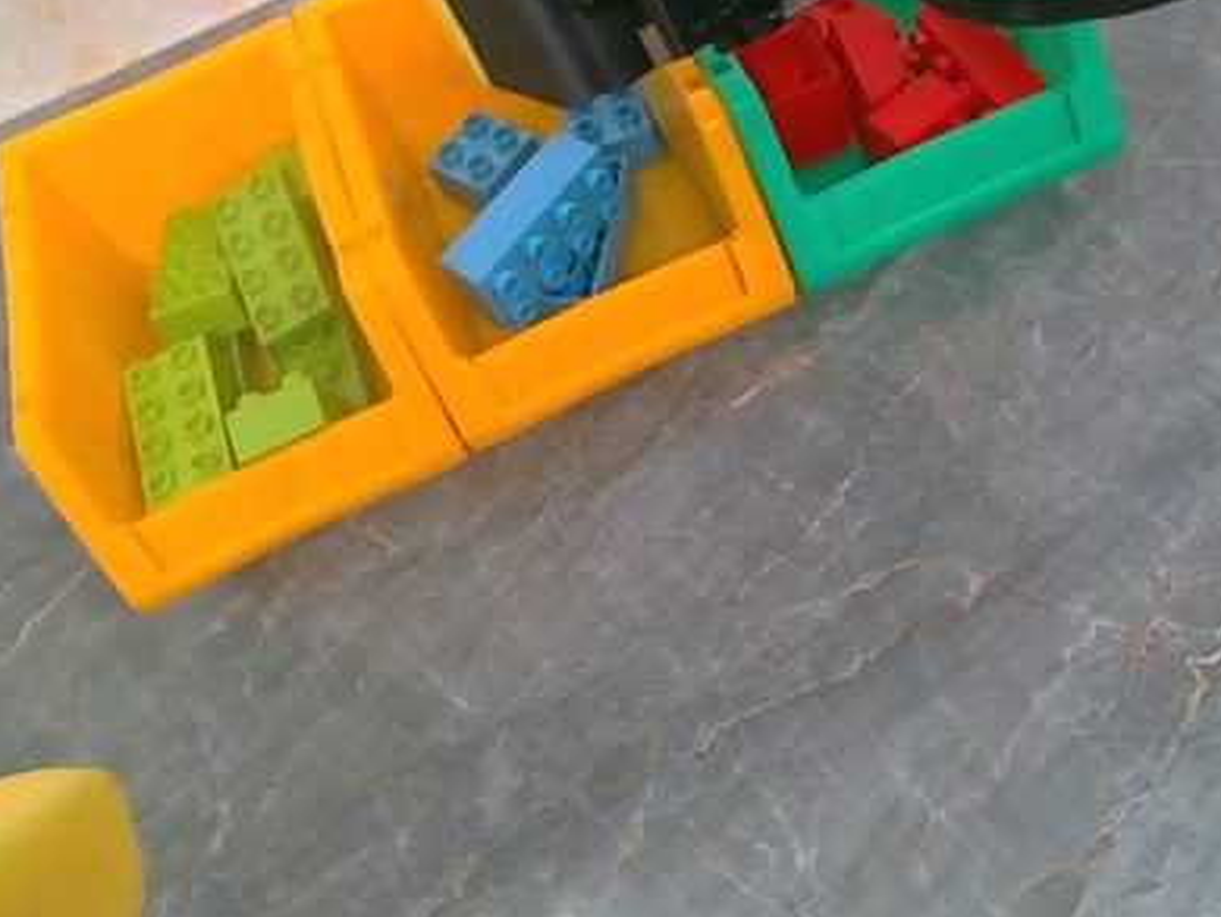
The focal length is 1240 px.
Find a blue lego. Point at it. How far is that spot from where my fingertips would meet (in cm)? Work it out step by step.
Where the fingertips would meet: at (744, 830), depth ~ 9.4 cm
Blue lego: at (481, 158), depth ~ 47.4 cm
Forward = object depth - fingertip depth = 47.4 - 9.4 = 38.0 cm
Right of the fingertips ~ -9.6 cm
Down from the fingertips ~ -11.7 cm
Straight-line distance = sqrt(forward**2 + right**2 + down**2) = sqrt(38.0**2 + (-9.6)**2 + (-11.7)**2) = 40.9 cm
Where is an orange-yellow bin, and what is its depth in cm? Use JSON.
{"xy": [92, 183], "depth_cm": 46.9}
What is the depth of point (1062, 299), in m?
0.420
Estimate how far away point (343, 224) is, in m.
0.395
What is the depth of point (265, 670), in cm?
41.1
